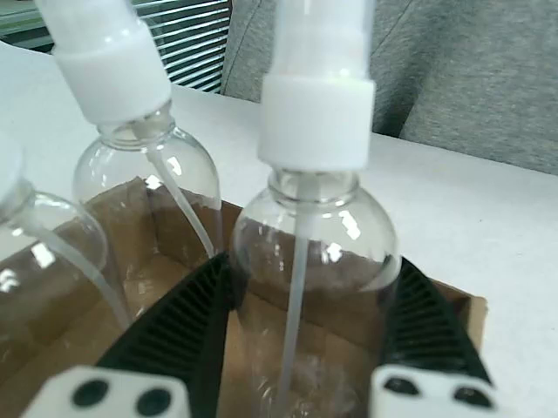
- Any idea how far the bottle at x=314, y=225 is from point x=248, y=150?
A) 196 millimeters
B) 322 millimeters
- A
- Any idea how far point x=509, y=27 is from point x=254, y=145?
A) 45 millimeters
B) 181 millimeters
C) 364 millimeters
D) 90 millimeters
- B
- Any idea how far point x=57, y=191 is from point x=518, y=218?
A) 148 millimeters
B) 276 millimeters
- B
